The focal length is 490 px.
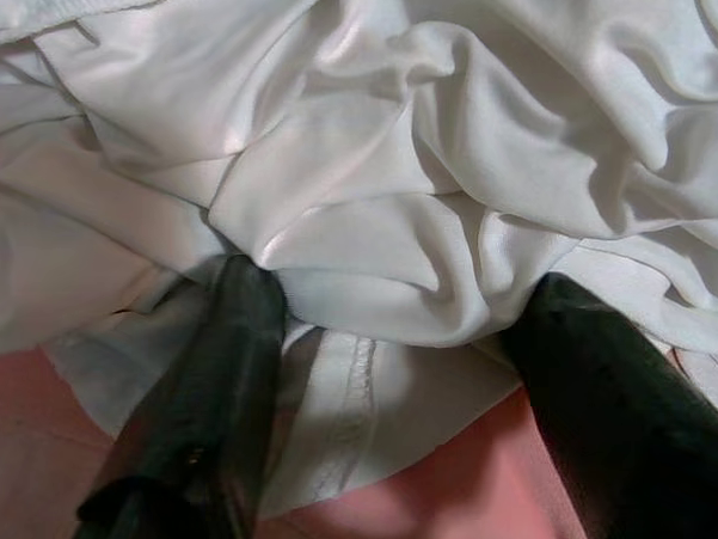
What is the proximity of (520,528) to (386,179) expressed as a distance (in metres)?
0.072

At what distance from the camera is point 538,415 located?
84mm

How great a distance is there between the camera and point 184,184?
0.089 meters

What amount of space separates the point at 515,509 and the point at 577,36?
85mm

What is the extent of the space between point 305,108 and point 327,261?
2.8 cm

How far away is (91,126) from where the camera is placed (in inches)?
3.66

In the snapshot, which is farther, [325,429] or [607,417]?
[325,429]

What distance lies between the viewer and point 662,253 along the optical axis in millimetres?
96

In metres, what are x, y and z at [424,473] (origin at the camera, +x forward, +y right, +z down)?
(0.094, 0.013, 0.040)

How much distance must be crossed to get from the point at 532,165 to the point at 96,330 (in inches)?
3.26

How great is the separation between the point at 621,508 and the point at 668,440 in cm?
1.3

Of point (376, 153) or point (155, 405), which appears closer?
point (155, 405)

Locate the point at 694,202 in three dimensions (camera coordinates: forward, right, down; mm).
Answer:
(76, 53, -11)

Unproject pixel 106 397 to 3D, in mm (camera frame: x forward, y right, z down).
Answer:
(91, -48, 24)

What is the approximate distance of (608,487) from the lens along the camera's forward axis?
6.5 centimetres

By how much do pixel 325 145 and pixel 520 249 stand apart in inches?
1.55

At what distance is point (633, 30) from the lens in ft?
0.229

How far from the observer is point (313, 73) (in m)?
0.083

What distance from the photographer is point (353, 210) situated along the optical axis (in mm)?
90

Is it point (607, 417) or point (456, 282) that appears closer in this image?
point (607, 417)

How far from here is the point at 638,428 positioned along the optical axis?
6.1 cm
